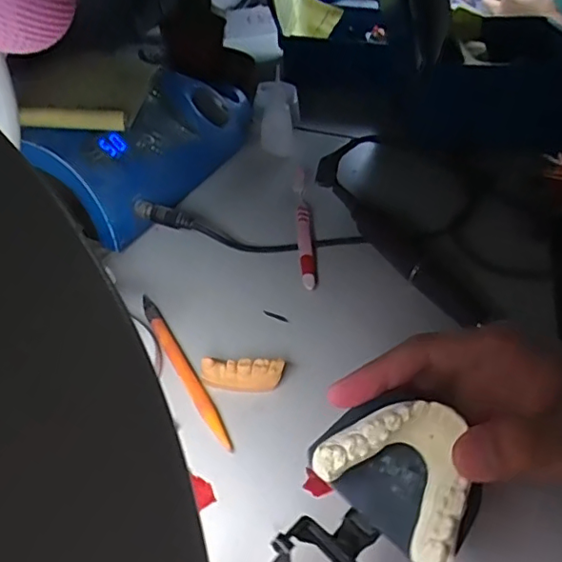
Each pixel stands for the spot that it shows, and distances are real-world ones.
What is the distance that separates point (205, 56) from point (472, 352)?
1.907 ft

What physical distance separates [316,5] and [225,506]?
69.5 cm

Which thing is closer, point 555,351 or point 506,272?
point 555,351

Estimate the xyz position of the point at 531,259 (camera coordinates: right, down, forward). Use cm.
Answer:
(20.7, -1.8, 47.0)

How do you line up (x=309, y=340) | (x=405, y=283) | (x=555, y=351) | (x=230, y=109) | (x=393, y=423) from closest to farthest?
(x=393, y=423)
(x=555, y=351)
(x=309, y=340)
(x=405, y=283)
(x=230, y=109)

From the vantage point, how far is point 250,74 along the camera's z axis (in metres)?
0.742

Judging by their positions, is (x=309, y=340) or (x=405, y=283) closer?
(x=309, y=340)

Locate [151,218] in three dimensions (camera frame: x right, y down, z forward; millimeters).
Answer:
(-103, -50, 453)

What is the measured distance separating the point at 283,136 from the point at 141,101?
0.153 m

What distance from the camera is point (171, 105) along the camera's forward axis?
0.515 meters

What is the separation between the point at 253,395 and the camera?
35.1 cm

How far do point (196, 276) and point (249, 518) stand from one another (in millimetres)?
191

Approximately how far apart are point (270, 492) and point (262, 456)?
0.074ft

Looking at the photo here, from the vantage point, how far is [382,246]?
454mm

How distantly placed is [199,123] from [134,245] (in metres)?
0.152

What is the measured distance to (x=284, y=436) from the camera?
0.331m

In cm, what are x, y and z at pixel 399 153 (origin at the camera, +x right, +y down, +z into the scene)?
(10.8, -11.6, 51.8)

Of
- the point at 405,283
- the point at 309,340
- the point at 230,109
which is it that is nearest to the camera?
the point at 309,340

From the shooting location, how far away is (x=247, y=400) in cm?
34.9

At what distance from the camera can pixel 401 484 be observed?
0.244 metres

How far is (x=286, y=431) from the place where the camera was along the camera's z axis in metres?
0.334

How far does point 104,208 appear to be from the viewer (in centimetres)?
42.7

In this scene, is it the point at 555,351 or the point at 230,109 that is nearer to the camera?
the point at 555,351
